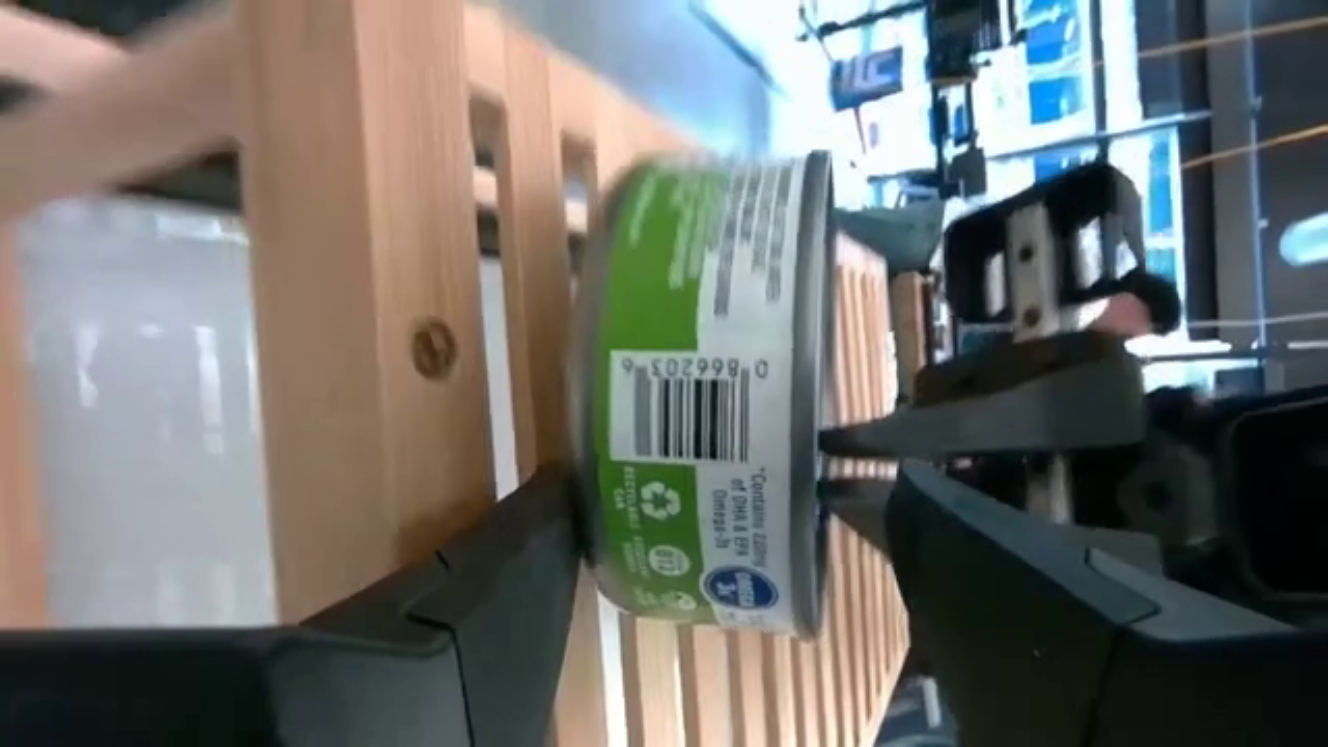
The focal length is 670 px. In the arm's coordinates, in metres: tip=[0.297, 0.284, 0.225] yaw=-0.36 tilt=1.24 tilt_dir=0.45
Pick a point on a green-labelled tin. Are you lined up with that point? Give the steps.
Green-labelled tin: pixel (706, 395)
Going straight down, the gripper lands at: (103, 568)
Offset right in the picture ≈ -0.020 m (measured parallel to the ground, though from here the point appears right of the landing spot)
Offset up in the picture ≈ 0.011 m
Picture right, in the arm's axes = (cos(yaw), sin(yaw)) = (cos(-0.36), sin(-0.36)) = (0.936, -0.352)
Picture up, in the arm's axes = (-sin(yaw), cos(yaw)) = (0.352, 0.936)
Move = offset right × picture right + offset up × picture up = -0.020 × (0.936, -0.352) + 0.011 × (0.352, 0.936) = (-0.015, 0.017) m
New position = tip + move = (0.297, 0.284) + (-0.015, 0.017) = (0.282, 0.301) m
Distance to move = √((-0.015)² + 0.017²) = 0.023 m
Lined up (within 0.02 m)? 0.023 ≥ 0.02, so no
